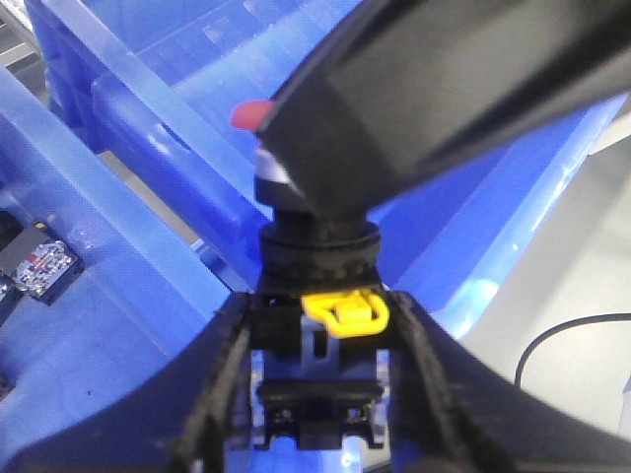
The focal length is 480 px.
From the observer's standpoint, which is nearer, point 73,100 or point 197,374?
point 197,374

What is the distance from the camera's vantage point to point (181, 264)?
20.8cm

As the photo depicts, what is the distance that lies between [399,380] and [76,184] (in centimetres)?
17.9

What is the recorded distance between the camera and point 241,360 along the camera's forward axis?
0.266ft

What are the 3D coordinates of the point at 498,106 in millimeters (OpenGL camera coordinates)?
(35, 21, -94)

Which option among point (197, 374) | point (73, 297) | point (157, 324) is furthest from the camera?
point (73, 297)

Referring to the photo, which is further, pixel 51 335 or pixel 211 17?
pixel 211 17

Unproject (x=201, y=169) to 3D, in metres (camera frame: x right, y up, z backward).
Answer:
(-0.057, 0.023, -0.241)

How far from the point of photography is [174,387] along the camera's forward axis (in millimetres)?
73

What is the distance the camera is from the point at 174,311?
240mm

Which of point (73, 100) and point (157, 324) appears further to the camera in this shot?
point (73, 100)

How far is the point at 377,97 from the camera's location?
0.098 metres

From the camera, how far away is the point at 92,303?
1.102 ft

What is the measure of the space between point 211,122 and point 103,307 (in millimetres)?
184

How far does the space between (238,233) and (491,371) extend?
0.608 feet

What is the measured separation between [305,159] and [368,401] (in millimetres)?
51

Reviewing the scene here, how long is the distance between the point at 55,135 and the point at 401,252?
30.0cm

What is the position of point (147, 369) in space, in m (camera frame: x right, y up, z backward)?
(-0.114, -0.103, -0.330)

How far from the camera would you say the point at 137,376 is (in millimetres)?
327

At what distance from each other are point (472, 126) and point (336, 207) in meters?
0.031

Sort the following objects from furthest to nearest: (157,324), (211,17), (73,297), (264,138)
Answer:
1. (211,17)
2. (73,297)
3. (157,324)
4. (264,138)

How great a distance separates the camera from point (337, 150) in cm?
9.6

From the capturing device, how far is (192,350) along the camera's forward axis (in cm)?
8.4
